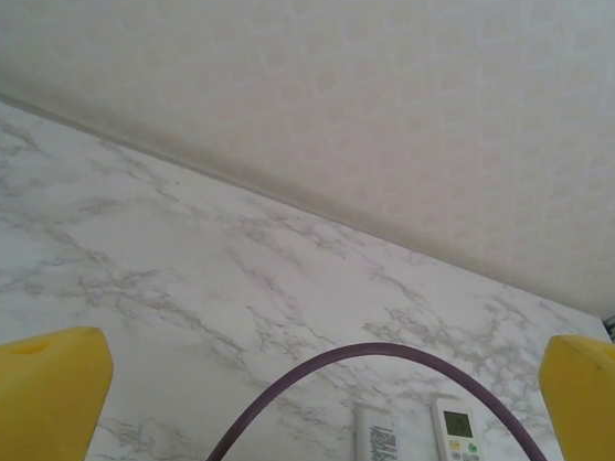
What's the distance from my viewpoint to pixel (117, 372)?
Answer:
0.396 m
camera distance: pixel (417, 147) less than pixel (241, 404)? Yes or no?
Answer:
No
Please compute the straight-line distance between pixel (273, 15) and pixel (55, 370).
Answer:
0.453 m
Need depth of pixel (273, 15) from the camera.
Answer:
0.455 m
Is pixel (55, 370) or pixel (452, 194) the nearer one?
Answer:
Pixel (55, 370)
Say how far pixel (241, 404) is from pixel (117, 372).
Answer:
0.119 m
